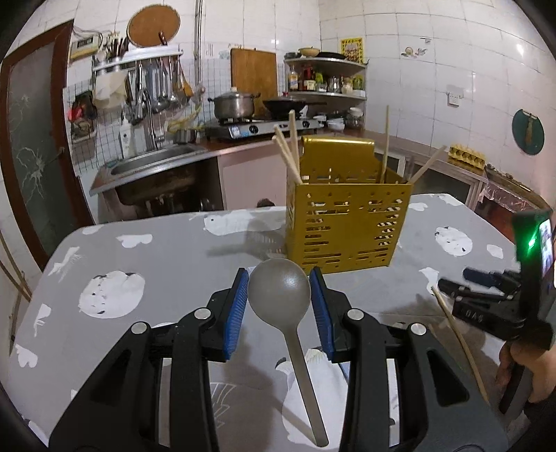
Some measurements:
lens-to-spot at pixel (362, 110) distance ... 169 cm
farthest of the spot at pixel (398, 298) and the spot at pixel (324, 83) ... the spot at pixel (324, 83)
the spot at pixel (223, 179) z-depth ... 105 cm
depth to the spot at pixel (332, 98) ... 177 cm
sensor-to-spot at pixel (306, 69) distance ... 152 cm
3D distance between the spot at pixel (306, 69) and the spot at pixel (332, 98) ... 40 cm
